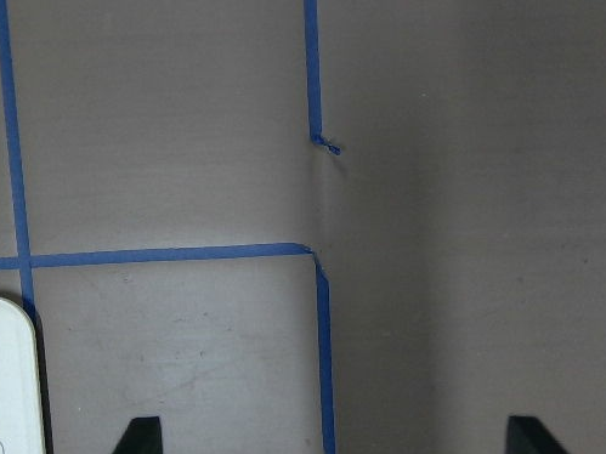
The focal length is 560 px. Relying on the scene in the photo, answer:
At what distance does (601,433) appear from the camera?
1.545ft

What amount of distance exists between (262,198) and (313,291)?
0.086 meters

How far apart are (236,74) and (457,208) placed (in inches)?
8.02

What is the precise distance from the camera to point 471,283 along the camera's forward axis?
1.498ft

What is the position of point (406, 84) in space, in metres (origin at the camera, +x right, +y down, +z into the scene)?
(0.080, -0.111, 0.440)

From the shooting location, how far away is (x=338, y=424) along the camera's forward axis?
1.537 ft

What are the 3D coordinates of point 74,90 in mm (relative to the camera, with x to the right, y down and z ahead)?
(-179, -107, 439)

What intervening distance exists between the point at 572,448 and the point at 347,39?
382 mm

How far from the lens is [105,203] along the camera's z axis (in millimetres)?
448

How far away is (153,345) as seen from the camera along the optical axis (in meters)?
0.460

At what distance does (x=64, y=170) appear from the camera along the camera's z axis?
445mm

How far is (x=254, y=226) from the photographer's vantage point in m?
0.451

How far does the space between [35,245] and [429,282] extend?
31.9cm

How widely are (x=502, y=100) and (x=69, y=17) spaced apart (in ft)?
1.122

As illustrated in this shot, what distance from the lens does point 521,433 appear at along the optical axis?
0.137 m

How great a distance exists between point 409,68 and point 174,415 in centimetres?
34.0

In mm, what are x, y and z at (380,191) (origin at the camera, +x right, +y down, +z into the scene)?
(62, -28, 448)

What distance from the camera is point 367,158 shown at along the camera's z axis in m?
0.445
